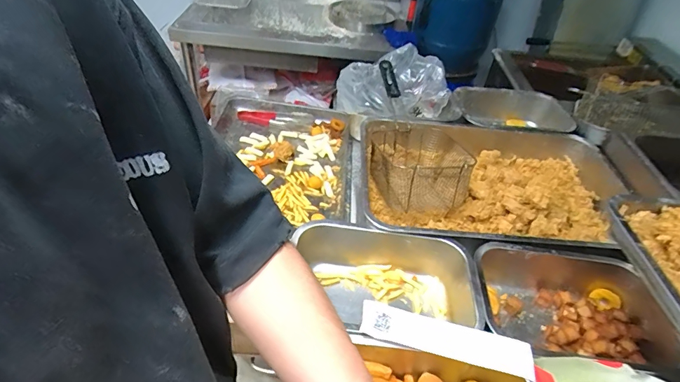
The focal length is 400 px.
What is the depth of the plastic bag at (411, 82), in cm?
102.0
